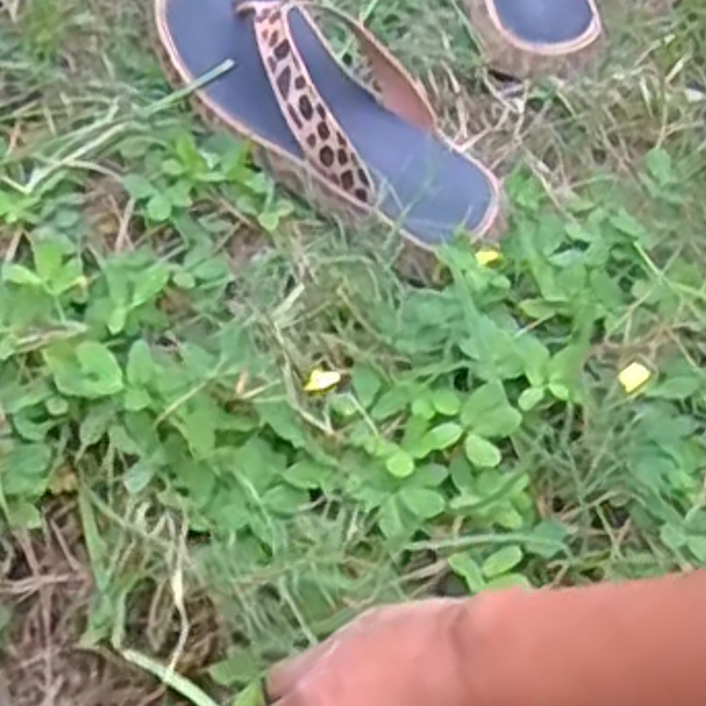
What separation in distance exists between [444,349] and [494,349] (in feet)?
0.089

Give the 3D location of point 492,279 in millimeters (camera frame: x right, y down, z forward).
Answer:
(76, -40, 645)

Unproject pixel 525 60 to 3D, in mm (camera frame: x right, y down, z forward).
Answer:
(109, -185, 746)

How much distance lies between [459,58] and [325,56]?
0.090 m

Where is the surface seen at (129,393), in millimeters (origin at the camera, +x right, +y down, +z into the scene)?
(-108, 19, 591)

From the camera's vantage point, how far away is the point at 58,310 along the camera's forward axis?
641 mm

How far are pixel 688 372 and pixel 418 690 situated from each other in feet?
0.868

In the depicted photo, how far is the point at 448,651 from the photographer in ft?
1.526

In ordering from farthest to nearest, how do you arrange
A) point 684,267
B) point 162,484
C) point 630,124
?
point 630,124, point 684,267, point 162,484

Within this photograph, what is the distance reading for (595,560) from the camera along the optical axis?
59.9 cm

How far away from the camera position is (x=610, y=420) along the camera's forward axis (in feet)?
1.972

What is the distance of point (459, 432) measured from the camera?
0.609m

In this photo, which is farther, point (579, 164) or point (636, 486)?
point (579, 164)

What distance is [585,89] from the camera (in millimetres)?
741

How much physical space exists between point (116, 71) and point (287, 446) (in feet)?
0.833

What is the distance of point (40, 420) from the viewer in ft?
2.041

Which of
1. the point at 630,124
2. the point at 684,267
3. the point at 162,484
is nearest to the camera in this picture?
the point at 162,484

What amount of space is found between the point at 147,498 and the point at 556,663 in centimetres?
24.3

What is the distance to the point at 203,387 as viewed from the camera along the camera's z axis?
0.601 m

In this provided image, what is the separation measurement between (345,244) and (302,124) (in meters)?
0.072

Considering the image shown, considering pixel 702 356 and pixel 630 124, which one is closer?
pixel 702 356

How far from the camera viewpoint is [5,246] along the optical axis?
68.0 centimetres

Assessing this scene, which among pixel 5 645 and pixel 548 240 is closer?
pixel 5 645
